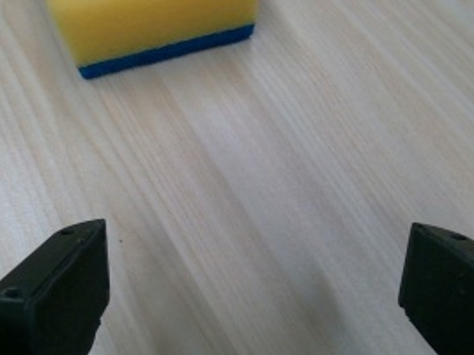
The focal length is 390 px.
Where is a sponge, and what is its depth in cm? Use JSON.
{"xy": [122, 34], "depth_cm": 12.9}
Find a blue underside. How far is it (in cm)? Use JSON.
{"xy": [232, 36], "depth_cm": 14.9}
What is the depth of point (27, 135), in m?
0.14
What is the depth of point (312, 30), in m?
0.16
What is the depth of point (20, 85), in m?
0.15
